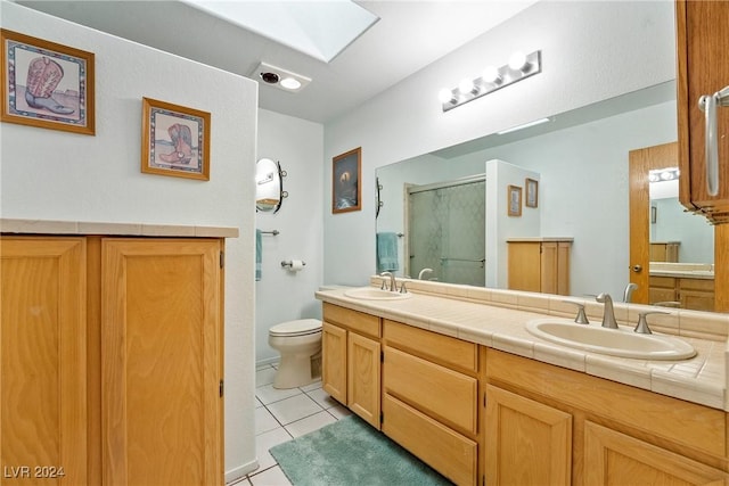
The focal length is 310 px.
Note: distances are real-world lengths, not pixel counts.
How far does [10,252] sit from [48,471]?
610mm

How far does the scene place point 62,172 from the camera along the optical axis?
1108 millimetres

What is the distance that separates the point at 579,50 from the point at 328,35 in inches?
59.0

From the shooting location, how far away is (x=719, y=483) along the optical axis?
76cm

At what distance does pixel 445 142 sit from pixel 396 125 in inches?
21.5

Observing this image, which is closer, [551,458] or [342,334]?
[551,458]

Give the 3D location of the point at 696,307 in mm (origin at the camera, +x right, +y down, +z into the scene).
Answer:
(1324, 259, 1228)

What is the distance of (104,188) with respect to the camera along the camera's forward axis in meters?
1.19

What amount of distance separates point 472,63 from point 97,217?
7.01 ft

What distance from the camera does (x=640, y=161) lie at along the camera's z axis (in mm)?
1389

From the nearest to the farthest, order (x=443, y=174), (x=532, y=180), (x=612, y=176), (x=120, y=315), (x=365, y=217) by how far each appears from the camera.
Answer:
(x=120, y=315) → (x=612, y=176) → (x=532, y=180) → (x=443, y=174) → (x=365, y=217)

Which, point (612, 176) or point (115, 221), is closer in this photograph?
point (115, 221)

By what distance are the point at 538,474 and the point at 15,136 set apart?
7.06ft

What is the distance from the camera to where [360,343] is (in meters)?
1.89

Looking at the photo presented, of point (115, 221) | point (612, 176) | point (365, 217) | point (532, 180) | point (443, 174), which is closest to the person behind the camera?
point (115, 221)

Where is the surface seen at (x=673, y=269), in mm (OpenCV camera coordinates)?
(1311, 111, 1305)

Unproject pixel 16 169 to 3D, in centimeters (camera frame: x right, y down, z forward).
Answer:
(-118, -25, 104)

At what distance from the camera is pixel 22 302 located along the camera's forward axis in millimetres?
828

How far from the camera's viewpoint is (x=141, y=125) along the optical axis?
124 cm

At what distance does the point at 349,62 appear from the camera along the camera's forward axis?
2.17 meters

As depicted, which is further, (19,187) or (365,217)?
(365,217)

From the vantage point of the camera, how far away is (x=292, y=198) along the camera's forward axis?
3.14 metres

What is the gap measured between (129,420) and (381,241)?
1974 millimetres
